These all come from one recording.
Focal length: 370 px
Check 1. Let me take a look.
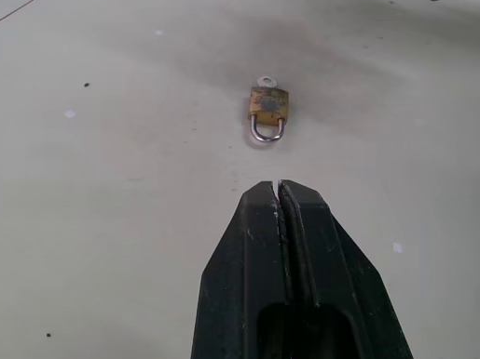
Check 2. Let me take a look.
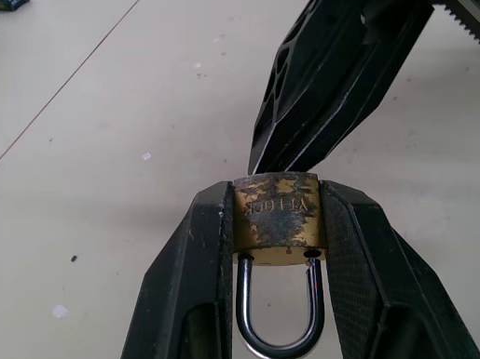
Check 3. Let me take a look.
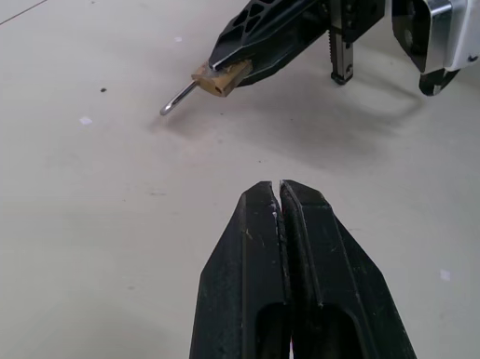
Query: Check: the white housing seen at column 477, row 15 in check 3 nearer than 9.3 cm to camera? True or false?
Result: false
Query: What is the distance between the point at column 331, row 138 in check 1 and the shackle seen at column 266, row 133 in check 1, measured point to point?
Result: That's roughly 3.8 cm.
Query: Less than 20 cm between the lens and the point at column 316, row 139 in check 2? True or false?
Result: true
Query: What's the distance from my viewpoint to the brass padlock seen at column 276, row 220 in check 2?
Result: I'd estimate 9.0 cm.
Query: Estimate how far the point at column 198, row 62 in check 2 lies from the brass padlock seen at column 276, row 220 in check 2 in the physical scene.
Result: About 21.0 cm apart.
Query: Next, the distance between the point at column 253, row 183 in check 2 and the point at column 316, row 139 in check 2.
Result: Best guess: 2.4 cm.
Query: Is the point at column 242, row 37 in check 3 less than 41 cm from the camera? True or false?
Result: true
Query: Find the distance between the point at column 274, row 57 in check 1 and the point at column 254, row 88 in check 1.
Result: Approximately 4.2 cm.
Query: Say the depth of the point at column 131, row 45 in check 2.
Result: Looks like 29.9 cm.
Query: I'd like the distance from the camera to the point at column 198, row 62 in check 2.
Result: The depth is 27.1 cm.
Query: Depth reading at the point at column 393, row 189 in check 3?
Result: Approximately 19.4 cm.
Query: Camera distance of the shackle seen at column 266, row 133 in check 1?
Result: 21.3 cm, roughly.
